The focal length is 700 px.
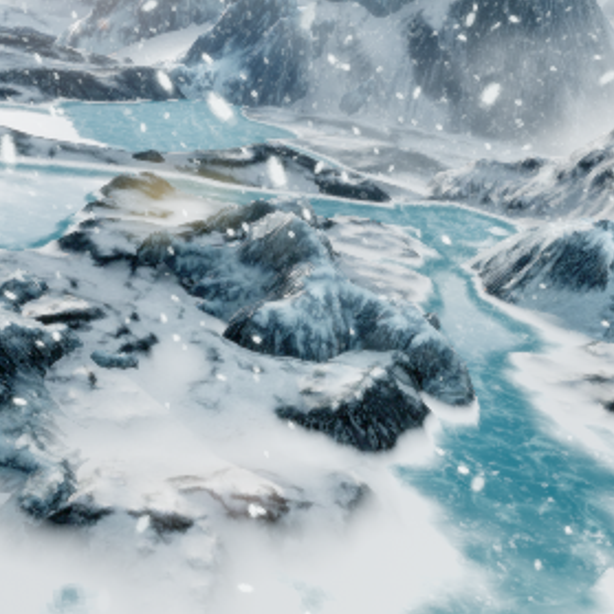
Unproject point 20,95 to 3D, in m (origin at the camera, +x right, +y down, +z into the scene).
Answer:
(-9.89, -7.29, 23.10)

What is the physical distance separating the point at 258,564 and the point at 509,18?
42.1 metres

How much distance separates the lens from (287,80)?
3823cm

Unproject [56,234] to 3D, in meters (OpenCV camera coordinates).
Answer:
(-4.12, -1.19, 11.00)

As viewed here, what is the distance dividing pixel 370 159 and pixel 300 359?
1706 cm

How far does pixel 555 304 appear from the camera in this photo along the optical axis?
1214cm

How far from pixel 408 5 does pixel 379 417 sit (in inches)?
1633

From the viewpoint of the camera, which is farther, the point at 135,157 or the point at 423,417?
the point at 135,157

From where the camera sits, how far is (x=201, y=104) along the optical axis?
3470 cm

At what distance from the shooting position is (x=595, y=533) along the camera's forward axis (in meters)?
6.89

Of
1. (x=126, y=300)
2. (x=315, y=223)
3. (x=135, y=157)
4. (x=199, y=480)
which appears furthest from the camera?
(x=135, y=157)

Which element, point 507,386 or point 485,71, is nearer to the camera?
point 507,386

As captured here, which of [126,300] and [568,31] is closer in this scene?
[126,300]

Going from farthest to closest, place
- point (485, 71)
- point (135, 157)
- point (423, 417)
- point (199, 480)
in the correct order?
point (485, 71) → point (135, 157) → point (423, 417) → point (199, 480)

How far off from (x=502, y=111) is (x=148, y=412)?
3779cm

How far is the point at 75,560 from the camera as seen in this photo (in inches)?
176

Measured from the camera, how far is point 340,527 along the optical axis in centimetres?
552

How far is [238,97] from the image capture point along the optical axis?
36.4 meters

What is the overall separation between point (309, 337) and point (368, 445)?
1.94 meters

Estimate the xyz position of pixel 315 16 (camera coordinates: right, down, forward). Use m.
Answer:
(0.23, -16.94, 41.98)

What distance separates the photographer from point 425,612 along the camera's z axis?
523 centimetres

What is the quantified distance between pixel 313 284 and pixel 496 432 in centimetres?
268

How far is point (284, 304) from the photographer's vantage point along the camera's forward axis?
333 inches
